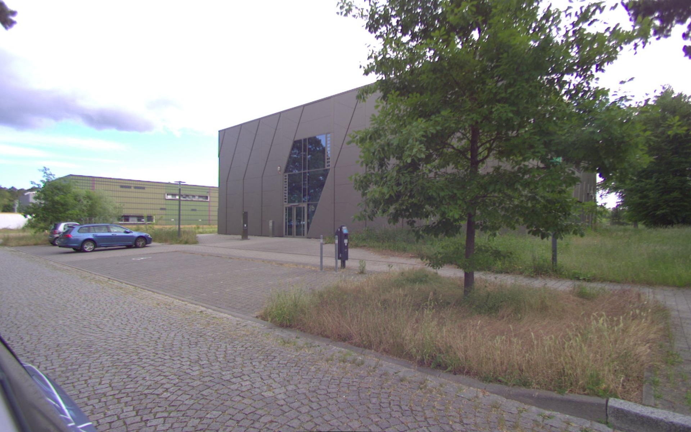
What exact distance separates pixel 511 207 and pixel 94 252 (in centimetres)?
2127

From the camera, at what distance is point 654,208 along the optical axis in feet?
125

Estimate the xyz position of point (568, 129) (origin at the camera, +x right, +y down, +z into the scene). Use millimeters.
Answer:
(3177, -1148, 4997)

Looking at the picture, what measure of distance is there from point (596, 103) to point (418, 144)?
7.28 feet

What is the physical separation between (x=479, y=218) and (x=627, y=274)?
5810 mm

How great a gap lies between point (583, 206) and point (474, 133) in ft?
7.96

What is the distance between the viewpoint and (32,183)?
26654mm

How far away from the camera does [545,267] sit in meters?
9.98

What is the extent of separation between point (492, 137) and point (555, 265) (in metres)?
5.53

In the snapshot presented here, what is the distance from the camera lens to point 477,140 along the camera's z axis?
6.42m

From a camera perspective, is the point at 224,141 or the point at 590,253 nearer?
the point at 590,253

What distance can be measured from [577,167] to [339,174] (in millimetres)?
20142

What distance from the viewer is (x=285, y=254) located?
1654 cm

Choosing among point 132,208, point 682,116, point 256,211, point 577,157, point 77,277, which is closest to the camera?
point 682,116

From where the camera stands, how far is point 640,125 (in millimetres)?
4024

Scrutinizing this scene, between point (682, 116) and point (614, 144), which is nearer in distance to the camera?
point (682, 116)

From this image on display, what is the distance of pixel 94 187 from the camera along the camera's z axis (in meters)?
73.1

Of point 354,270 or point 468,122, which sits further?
point 354,270

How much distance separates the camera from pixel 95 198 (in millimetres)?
59934

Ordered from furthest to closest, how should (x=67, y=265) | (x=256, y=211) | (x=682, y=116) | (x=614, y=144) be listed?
(x=256, y=211) > (x=67, y=265) > (x=614, y=144) > (x=682, y=116)

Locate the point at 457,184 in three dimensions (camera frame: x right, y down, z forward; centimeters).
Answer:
(177, -43, 539)

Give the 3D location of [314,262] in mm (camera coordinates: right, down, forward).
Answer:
(-972, 1736, 13503)

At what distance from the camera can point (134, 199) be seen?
78.7 metres
